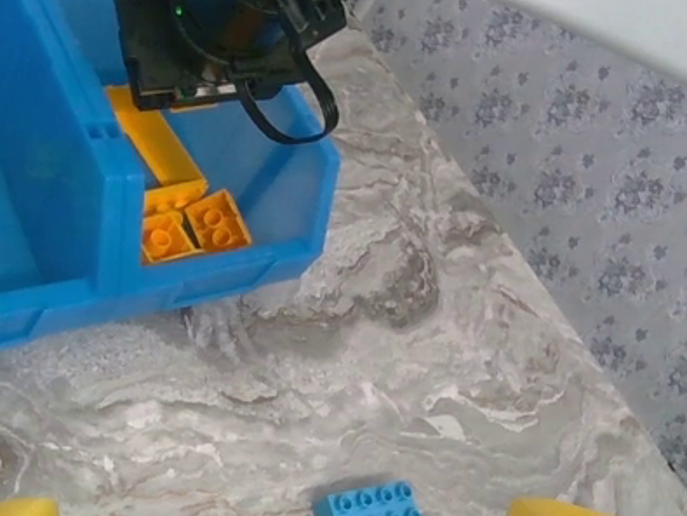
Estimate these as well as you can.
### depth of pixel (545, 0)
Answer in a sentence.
The camera is 234 millimeters from pixel (545, 0).

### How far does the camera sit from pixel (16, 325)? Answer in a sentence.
It's about 328 millimeters away.

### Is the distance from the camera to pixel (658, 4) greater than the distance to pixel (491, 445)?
nope

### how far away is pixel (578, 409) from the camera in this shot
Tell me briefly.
About 612 millimeters.

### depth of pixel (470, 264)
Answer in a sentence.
It's 647 millimeters away.

